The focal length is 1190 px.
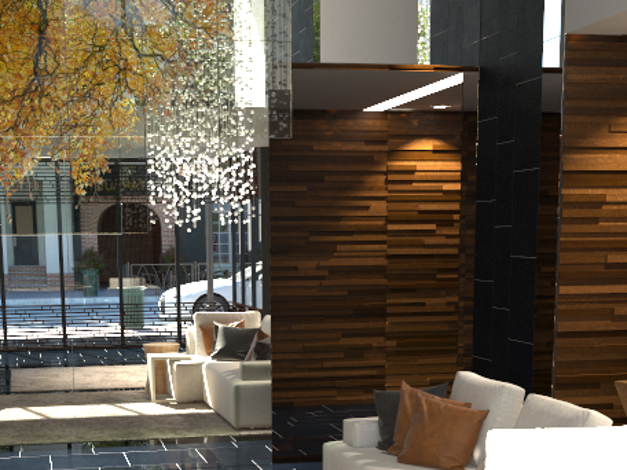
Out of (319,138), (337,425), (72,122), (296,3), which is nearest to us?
(72,122)

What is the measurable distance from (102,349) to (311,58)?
247 cm

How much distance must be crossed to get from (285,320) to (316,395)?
0.79 metres

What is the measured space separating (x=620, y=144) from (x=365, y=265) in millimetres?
4399

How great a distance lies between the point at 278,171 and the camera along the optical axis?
11.5 metres

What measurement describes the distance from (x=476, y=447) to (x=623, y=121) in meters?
2.53

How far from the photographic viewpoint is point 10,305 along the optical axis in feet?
26.4

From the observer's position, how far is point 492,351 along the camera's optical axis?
848 cm

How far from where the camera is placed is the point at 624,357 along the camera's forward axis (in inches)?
300

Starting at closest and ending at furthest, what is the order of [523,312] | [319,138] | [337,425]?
[523,312], [337,425], [319,138]

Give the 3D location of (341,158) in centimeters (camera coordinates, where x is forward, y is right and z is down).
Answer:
(1164, 26, -69)

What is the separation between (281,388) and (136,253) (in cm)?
362

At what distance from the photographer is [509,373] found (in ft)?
26.9

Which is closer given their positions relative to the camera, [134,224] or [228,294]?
[134,224]

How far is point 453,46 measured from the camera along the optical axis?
8.81 meters

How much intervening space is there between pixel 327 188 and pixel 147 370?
12.6 feet

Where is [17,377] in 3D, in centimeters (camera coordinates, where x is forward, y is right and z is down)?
(805, -203, 96)

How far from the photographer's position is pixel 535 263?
783cm

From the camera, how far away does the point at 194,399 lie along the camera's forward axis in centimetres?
835

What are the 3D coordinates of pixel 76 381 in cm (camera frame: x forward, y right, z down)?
(815, -165, 100)

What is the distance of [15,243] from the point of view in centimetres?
807

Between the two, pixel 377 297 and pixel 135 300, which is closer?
pixel 135 300

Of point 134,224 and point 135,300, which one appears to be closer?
point 134,224
